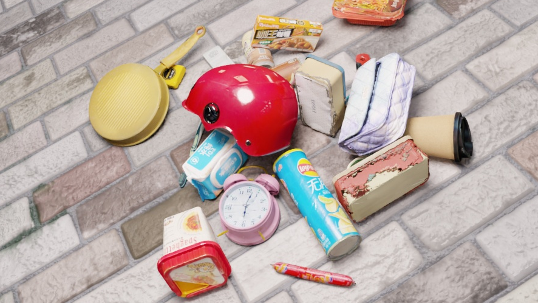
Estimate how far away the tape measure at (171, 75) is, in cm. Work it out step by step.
Opposite edges: (164, 80), (185, 68)
Real size across the line of sight ~ 5.9 cm
Apparent size = sqrt((185 - 164)**2 + (80 - 68)**2) = 24 px
Focal length ~ 560 px
Depth = focal length * real size / apparent size = 560 * 5.9 / 24 = 137.7 cm
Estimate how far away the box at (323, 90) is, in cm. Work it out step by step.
Opposite edges: (319, 57), (319, 132)
Real size across the line of sight ~ 14.8 cm
Apparent size = 132 - 57 = 75 px
Depth = focal length * real size / apparent size = 560 * 14.8 / 75 = 110.5 cm
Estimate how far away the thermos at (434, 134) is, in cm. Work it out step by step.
Opposite edges: (404, 134), (471, 134)
Real size across the line of sight ~ 12.6 cm
Apparent size = 471 - 404 = 67 px
Depth = focal length * real size / apparent size = 560 * 12.6 / 67 = 105.3 cm
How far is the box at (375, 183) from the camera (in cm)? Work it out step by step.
Opposite edges: (339, 202), (422, 151)
Real size across the line of sight ~ 17.4 cm
Apparent size = sqrt((422 - 339)**2 + (202 - 151)**2) = 97 px
Depth = focal length * real size / apparent size = 560 * 17.4 / 97 = 100.5 cm
